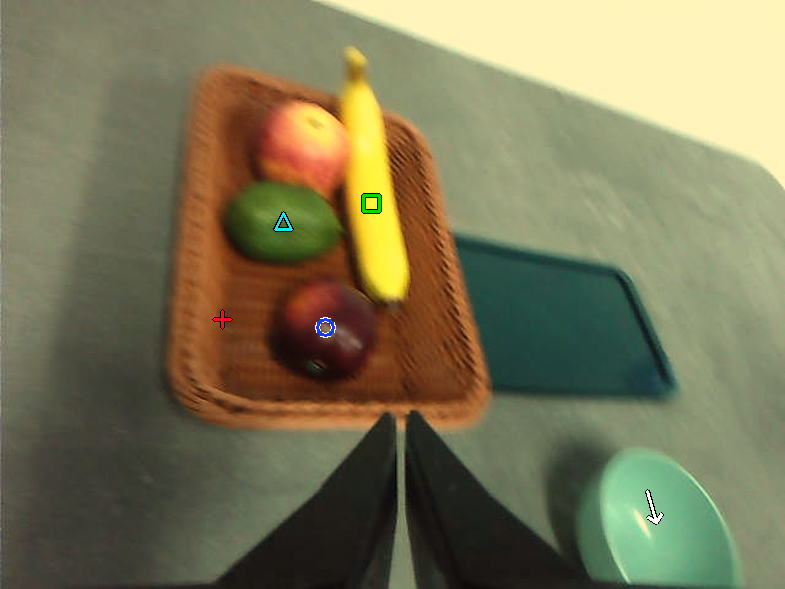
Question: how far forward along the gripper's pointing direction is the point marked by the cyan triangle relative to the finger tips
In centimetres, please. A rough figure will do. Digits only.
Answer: 26

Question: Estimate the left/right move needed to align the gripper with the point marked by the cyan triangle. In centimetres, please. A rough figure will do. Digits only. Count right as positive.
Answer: -8

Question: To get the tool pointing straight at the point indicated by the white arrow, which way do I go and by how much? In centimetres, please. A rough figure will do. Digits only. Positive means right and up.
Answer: +20, -25

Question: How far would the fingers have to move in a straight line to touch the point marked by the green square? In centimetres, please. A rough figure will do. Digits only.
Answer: 32

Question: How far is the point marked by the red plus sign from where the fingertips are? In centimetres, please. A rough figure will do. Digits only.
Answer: 26

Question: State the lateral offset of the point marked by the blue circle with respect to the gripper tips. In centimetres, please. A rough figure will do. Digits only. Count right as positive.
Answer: -5

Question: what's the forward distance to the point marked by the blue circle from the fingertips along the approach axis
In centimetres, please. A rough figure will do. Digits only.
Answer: 20

